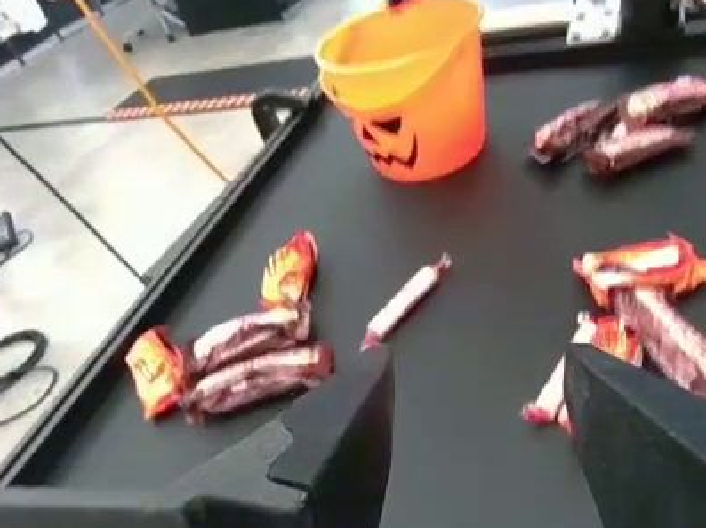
- planar fingertip move to the orange bucket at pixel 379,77: Left by 4.7 cm / up by 5.0 cm.
- left/right shift for the brown-red candy bar at pixel 689,360: Right by 12.4 cm.
- finger-to-orange-red packet at pixel 288,271 gap: 34.8 cm.
- forward distance from the jaw tips along the gripper's axis to the brown-red candy bar at pixel 689,360: 16.7 cm.
